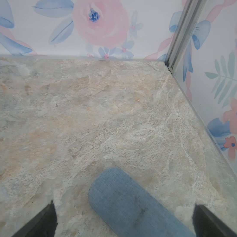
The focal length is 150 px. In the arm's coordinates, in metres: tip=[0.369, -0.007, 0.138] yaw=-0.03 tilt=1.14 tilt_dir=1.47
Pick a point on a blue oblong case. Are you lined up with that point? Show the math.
Blue oblong case: at (138, 214)
Going straight down, the gripper lands at: (111, 230)
Gap right in the image ≈ 0.032 m
Gap up in the image ≈ 0.016 m
Image right, in the arm's axes = (cos(yaw), sin(yaw)) = (cos(-0.03), sin(-0.03)) = (1.000, -0.030)
Image up, in the arm's axes = (-sin(yaw), cos(yaw)) = (0.030, 1.000)
Move = gap right · image right + gap up · image up = 0.032 · (1.000, -0.030) + 0.016 · (0.030, 1.000) = (0.032, 0.015) m
Goal = tip + move = (0.369, -0.007) + (0.032, 0.015) = (0.401, 0.008) m
Distance to move = √(0.032² + 0.015²) = 0.035 m
Lined up (within 0.02 m)? 0.035 ≥ 0.02, so no
